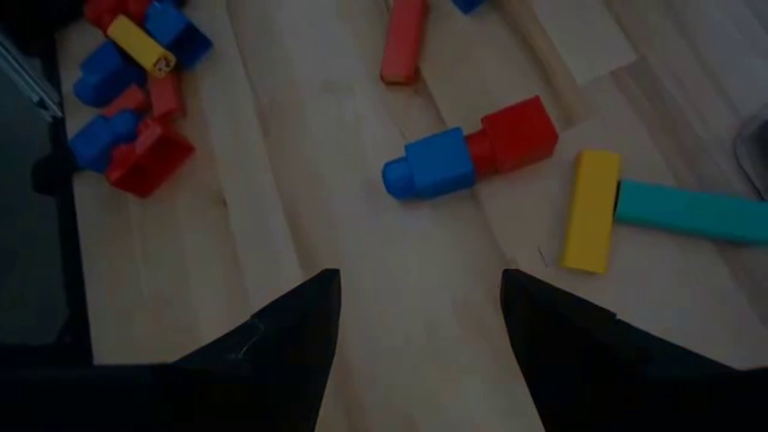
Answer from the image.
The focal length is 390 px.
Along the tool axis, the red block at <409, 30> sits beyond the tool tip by 22.7cm.
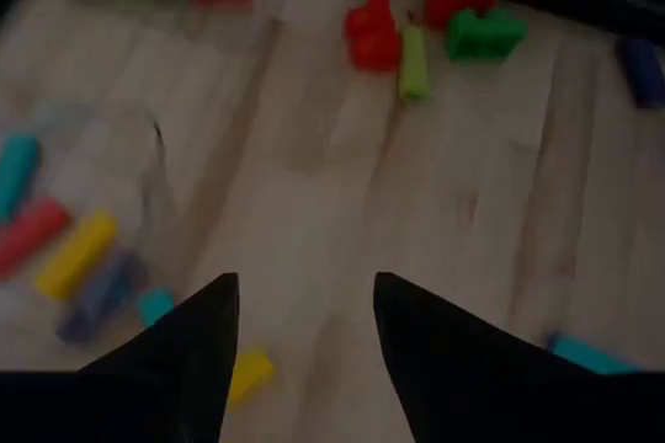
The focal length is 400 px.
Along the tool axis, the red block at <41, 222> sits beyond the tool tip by 19.5cm.
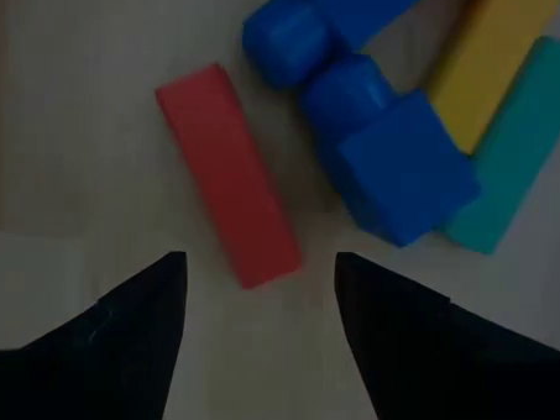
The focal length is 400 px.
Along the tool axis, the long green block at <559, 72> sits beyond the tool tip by 4.6cm.
